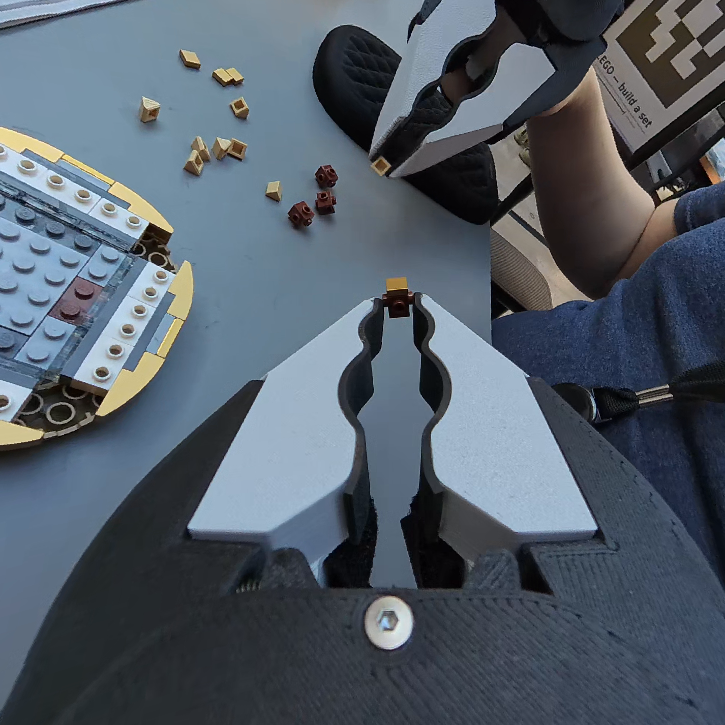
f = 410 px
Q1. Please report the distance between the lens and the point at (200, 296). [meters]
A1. 0.179 m

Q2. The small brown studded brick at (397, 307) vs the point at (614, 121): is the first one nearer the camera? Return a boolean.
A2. true

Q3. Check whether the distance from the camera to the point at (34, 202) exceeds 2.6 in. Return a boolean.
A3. true

